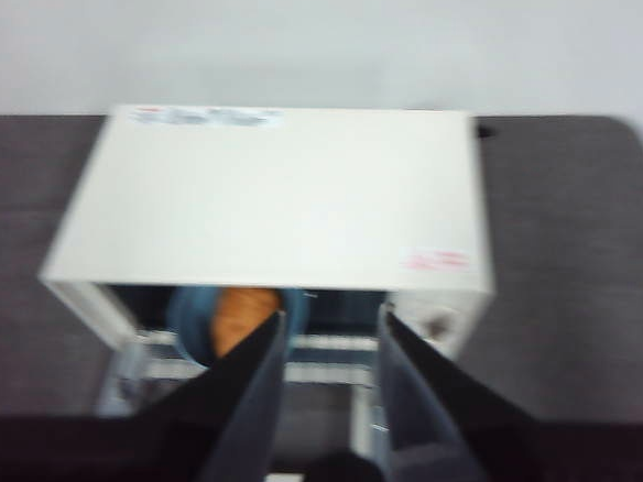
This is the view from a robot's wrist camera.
Relative to the bowl at (191, 321), the gripper is on the right.
From the camera's view, the potato at (243, 315) is located, with respect to the hand, on the left.
